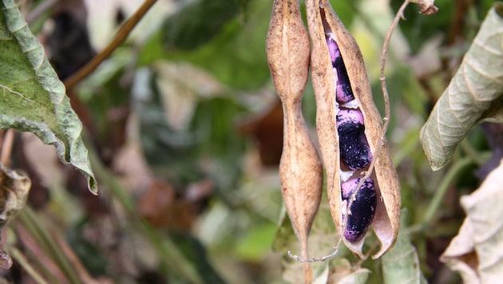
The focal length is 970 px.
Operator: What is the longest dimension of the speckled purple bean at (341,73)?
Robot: Roughly 0.021 m.
